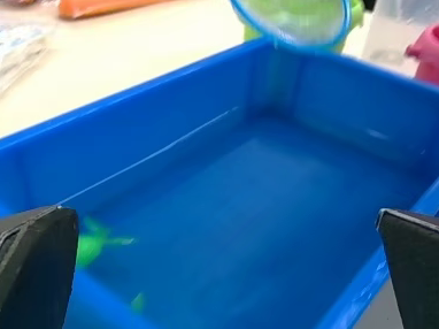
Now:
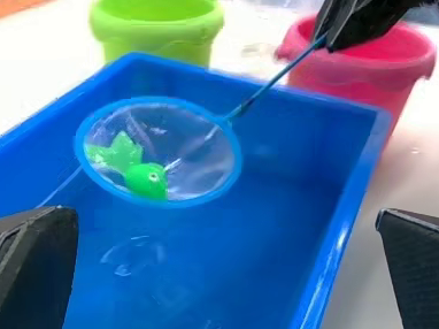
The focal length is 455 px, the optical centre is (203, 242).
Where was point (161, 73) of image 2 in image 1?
[295, 55]
